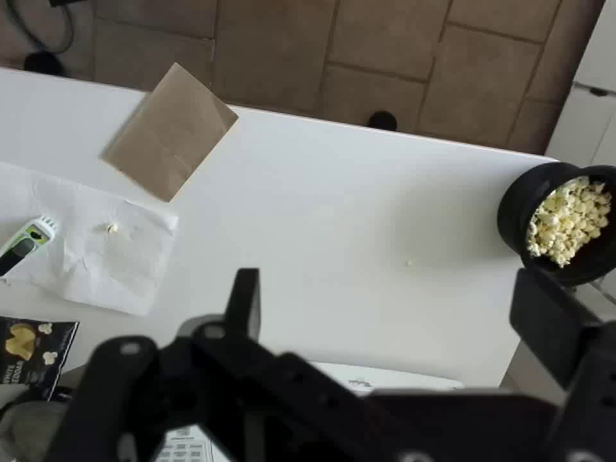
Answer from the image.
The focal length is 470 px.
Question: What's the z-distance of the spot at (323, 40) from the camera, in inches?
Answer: The spot at (323, 40) sits about 59.2in away.

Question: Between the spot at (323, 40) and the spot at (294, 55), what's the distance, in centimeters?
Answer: Looks like 10.1cm.

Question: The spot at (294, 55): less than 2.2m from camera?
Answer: Yep

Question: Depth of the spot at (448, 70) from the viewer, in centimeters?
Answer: About 158.6cm.

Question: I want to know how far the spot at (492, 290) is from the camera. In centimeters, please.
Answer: Depth: 79.1cm.

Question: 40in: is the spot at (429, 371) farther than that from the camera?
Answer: Nope

